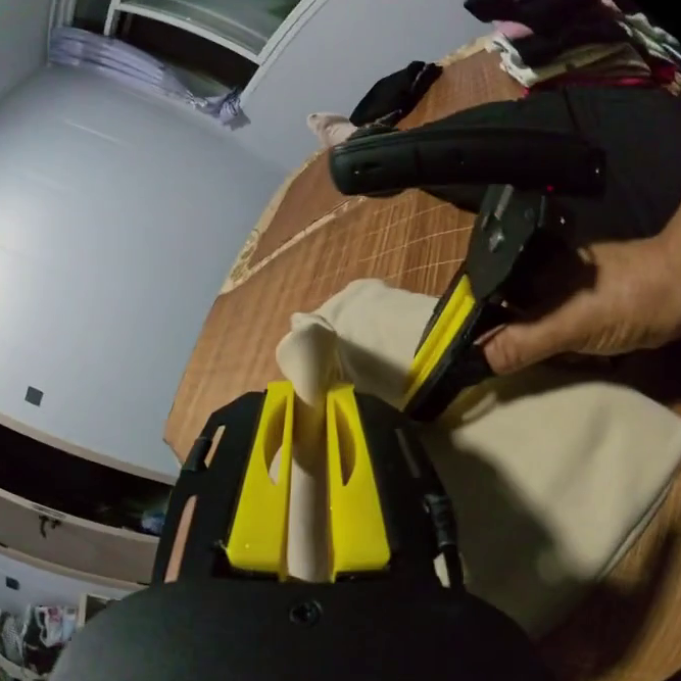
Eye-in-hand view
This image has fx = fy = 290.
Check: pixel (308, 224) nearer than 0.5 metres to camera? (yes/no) no
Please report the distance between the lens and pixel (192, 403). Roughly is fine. 1.2 metres
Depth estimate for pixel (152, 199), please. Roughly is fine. 2.1 metres
